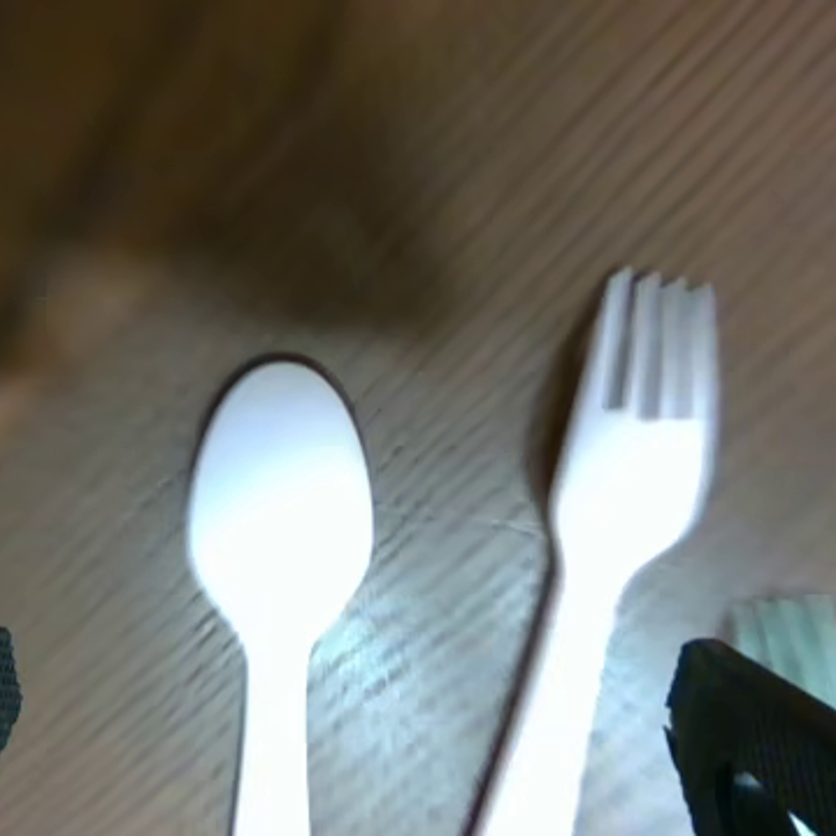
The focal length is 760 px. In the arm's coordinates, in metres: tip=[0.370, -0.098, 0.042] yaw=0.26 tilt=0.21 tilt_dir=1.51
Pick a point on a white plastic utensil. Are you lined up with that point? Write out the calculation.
White plastic utensil: at (279, 491)
Where the gripper would land: (319, 541)
Gap right in the image ≈ -0.007 m
Gap up in the image ≈ 0.010 m
Image right, in the arm's axes = (cos(yaw), sin(yaw)) = (cos(0.26), sin(0.26)) = (0.966, 0.257)
Image up, in the arm's axes = (-sin(yaw), cos(yaw)) = (-0.257, 0.966)
Move = gap right × image right + gap up × image up = -0.007 × (0.966, 0.257) + 0.010 × (-0.257, 0.966) = (-0.009, 0.008) m
New position = tip + move = (0.370, -0.098) + (-0.009, 0.008) = (0.361, -0.090) m
Length of the move = √((-0.009)² + 0.008²) = 0.012 m
Lined up (within 0.02 m)? 0.012 < 0.02, so yes
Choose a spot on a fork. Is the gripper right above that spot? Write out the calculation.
Fork: at (635, 467)
Where the gripper would land: (319, 541)
Gap right in the image ≈ 0.056 m
Gap up in the image ≈ 0.016 m
Image right, in the arm's axes = (cos(yaw), sin(yaw)) = (cos(0.26), sin(0.26)) = (0.966, 0.257)
Image up, in the arm's axes = (-sin(yaw), cos(yaw)) = (-0.257, 0.966)
Move = gap right × image right + gap up × image up = 0.056 × (0.966, 0.257) + 0.016 × (-0.257, 0.966) = (0.050, 0.030) m
New position = tip + move = (0.370, -0.098) + (0.050, 0.030) = (0.420, -0.068) m
Length of the move = √(0.050² + 0.030²) = 0.058 m
Lined up (within 0.02 m)? 0.058 ≥ 0.02, so no
